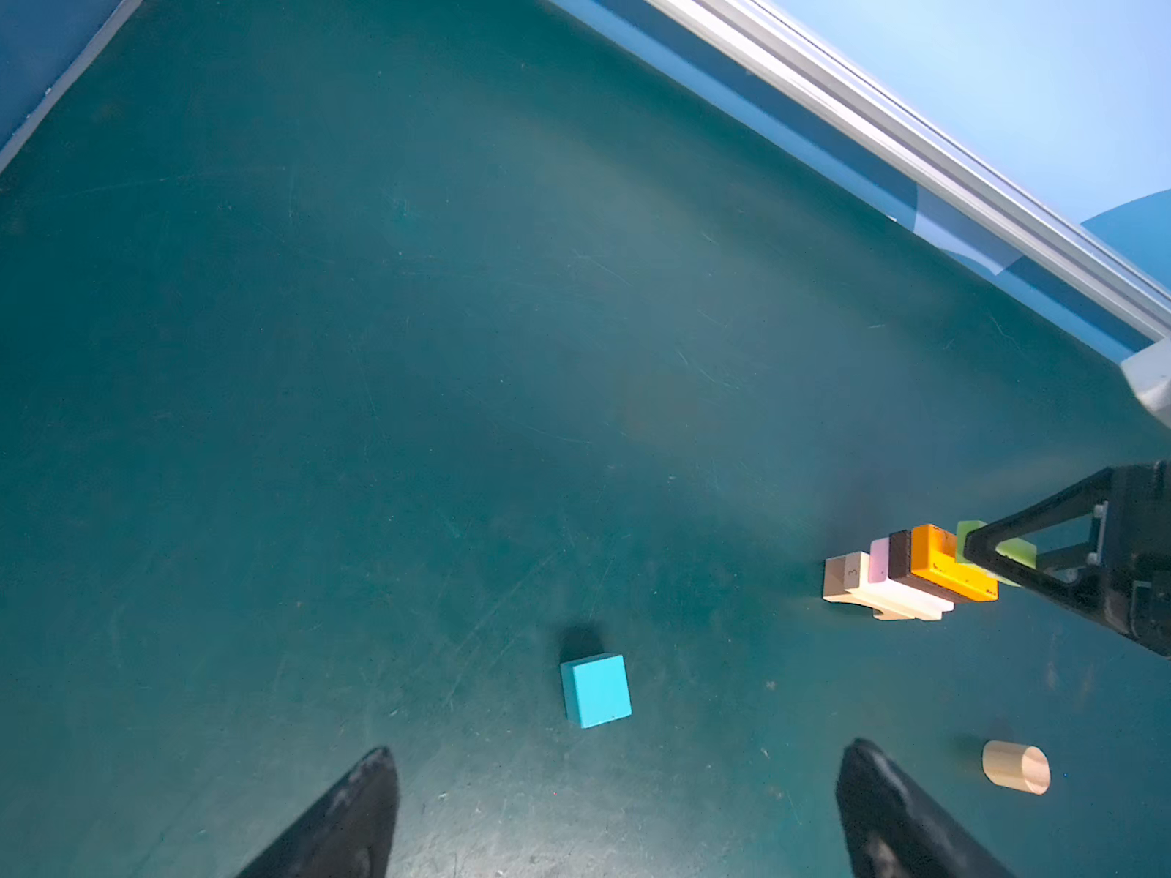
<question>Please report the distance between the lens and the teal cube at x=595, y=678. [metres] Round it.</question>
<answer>0.27 metres</answer>
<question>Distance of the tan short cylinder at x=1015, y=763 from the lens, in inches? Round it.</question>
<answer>14 inches</answer>
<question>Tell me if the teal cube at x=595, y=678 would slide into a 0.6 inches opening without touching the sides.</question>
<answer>no</answer>
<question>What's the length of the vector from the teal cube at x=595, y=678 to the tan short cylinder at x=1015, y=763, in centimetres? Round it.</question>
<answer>33 centimetres</answer>
